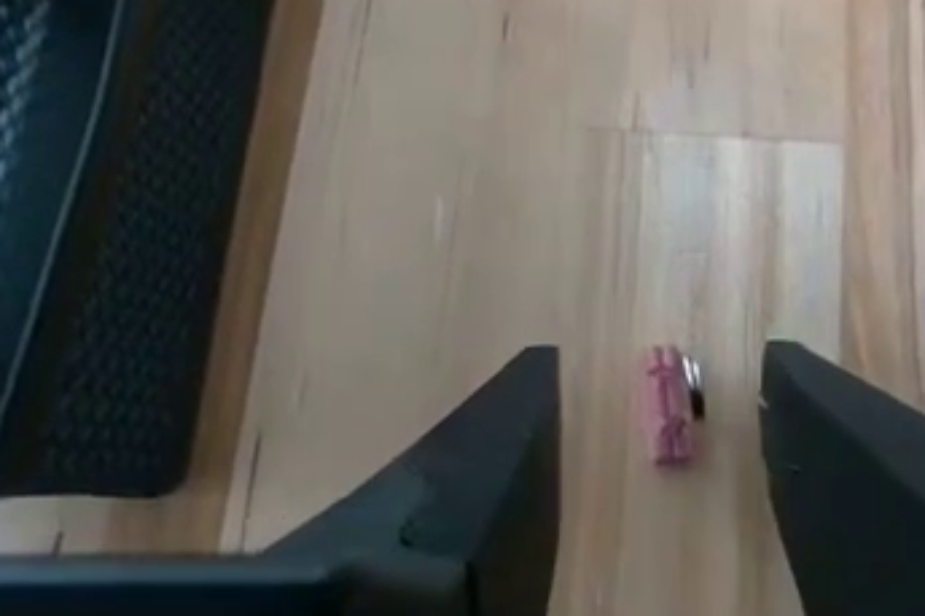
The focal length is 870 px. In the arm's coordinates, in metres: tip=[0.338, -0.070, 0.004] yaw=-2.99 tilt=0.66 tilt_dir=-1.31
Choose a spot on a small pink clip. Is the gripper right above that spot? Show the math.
Small pink clip: at (668, 407)
Where the gripper would land: (676, 403)
Error right in the image: about -0.002 m
Error up in the image: about -0.001 m
Image right, in the arm's axes = (cos(yaw), sin(yaw)) = (cos(-2.99), sin(-2.99)) = (-0.989, -0.151)
Image up, in the arm's axes = (-sin(yaw), cos(yaw)) = (0.151, -0.989)
Move = error right * image right + error up * image up = -0.002 * (-0.989, -0.151) + (-0.001) * (0.151, -0.989) = (0.002, 0.001) m
Target = tip + move = (0.338, -0.070) + (0.002, 0.001) = (0.340, -0.069) m
Distance to move = sqrt(0.002^2 + 0.001^2) = 0.002 m
Lined up (within 0.02 m)? 0.002 < 0.02, so yes
